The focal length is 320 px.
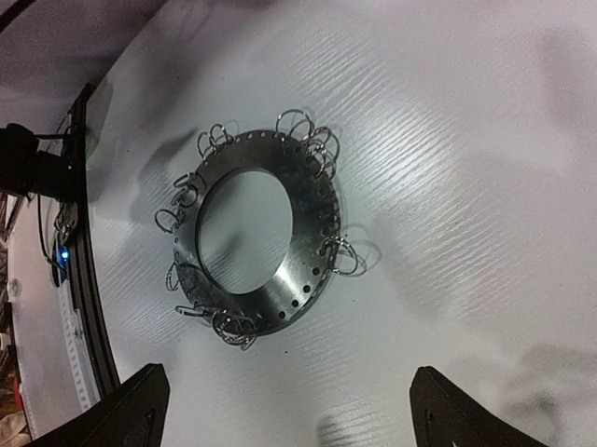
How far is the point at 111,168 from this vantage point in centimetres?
33.4

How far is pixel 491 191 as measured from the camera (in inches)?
5.38

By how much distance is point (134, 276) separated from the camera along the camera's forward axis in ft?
0.884

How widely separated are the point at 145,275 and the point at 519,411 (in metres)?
0.287

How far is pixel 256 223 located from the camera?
207 mm

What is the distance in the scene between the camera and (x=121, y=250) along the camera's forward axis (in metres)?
0.289

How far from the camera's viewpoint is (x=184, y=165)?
0.258 m

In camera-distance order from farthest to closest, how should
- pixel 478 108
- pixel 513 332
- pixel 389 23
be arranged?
1. pixel 389 23
2. pixel 478 108
3. pixel 513 332

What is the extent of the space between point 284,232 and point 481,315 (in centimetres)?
12.2

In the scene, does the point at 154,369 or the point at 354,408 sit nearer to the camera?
the point at 154,369

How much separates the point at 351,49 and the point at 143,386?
21.9cm

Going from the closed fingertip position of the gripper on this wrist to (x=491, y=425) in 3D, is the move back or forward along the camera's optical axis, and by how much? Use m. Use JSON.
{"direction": "back", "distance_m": 0.038}

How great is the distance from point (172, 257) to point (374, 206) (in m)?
0.165

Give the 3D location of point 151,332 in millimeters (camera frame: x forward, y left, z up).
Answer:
(245, 119, -93)

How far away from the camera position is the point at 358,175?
0.176 metres

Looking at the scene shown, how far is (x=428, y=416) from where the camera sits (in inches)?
3.16

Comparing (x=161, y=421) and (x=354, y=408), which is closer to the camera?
(x=161, y=421)

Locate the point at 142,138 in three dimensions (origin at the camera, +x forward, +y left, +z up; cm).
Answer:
(30.7, 15.8, 9.1)

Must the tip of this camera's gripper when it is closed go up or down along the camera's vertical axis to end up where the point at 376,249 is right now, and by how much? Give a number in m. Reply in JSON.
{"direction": "up", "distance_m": 0.039}

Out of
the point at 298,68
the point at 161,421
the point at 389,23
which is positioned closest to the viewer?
the point at 161,421

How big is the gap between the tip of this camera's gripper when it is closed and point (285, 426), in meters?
0.105

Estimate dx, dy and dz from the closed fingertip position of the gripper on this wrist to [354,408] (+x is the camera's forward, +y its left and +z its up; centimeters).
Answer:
(5.8, -3.5, -4.8)

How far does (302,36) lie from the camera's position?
218mm

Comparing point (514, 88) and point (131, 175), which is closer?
point (514, 88)

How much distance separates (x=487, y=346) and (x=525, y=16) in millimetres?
196

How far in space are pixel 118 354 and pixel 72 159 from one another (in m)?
0.286

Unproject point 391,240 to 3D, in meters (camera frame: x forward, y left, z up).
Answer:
(0.160, -0.052, -0.009)
